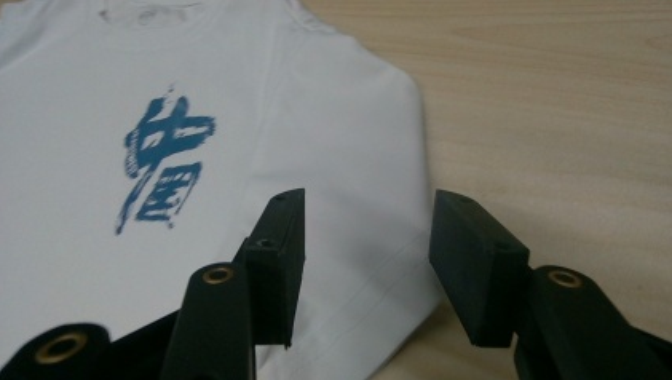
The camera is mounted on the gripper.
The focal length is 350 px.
The spot at pixel <564, 88> vs the spot at pixel <449, 29>, which is nearer the lens?
=> The spot at pixel <564, 88>.
From the camera, how far is the spot at pixel <26, 19>?
=> 28.5 cm.
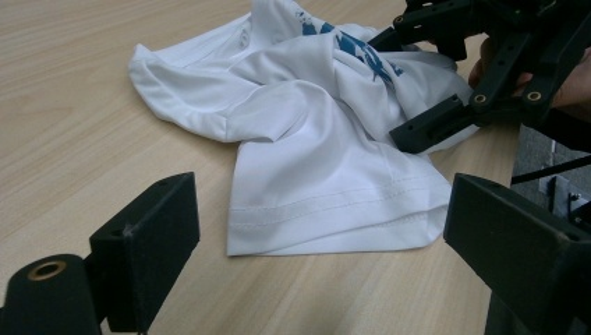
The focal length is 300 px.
The spot at pixel <457, 292> vs the spot at pixel <417, 158>, which is nearer the lens?
=> The spot at pixel <457, 292>.
From the camera, how far is the spot at pixel <304, 279>?
=> 13.7 cm.
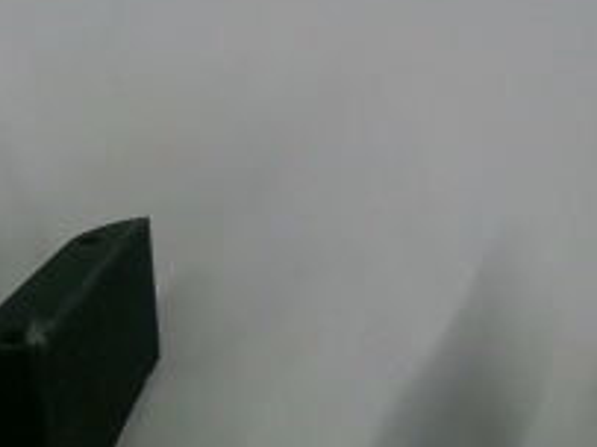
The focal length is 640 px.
The spot at pixel <348, 216> vs the spot at pixel <36, 345>, which is nearer the lens?
=> The spot at pixel <36, 345>.
From the camera, how far is the spot at pixel <416, 24>?
=> 16.3 cm.
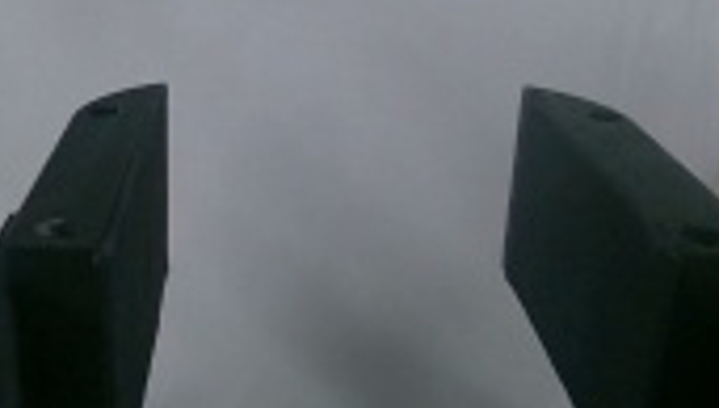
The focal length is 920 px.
The spot at pixel <2, 313> vs the spot at pixel <481, 14>, which is nearer the lens?
=> The spot at pixel <2, 313>.
From the camera, how far is the spot at pixel <502, 128>?
=> 17.0 cm.
